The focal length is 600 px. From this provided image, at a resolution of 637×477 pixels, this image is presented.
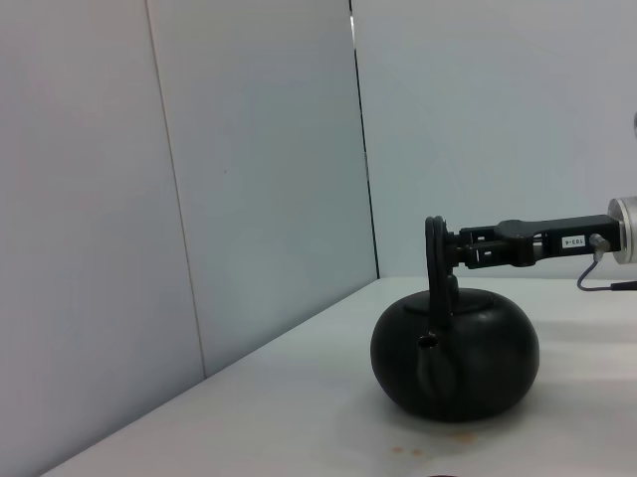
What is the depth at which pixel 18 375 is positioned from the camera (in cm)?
48.5

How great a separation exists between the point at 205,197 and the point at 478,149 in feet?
1.356

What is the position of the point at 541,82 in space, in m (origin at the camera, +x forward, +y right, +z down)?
(0.799, 0.300, -0.206)

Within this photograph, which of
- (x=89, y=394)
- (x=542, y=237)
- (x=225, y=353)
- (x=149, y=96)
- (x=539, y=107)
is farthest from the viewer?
(x=539, y=107)

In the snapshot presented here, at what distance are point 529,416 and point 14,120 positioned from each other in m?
0.461

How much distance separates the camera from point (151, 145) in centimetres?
59.6

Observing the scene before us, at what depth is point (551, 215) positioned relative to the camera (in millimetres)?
832

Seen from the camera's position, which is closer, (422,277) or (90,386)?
(90,386)

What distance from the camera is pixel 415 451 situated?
1.443 ft

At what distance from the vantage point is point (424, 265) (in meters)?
0.942

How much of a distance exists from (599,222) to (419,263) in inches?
19.06

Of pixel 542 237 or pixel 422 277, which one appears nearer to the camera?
pixel 542 237

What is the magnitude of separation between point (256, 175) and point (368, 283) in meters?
0.316

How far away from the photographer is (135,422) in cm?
55.5

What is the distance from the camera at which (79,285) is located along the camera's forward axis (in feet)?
1.738

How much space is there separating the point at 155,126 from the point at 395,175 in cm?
43.7

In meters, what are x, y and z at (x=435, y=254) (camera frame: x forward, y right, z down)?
(0.454, 0.092, 0.011)

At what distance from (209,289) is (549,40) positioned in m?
0.532

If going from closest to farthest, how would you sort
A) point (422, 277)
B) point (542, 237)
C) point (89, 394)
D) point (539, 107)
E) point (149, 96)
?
point (542, 237) < point (89, 394) < point (149, 96) < point (539, 107) < point (422, 277)

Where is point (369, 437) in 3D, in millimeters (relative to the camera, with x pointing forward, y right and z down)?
(469, 44, 152)

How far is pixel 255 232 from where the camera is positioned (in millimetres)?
725

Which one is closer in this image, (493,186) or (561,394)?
(561,394)

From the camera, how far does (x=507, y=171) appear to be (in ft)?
2.782
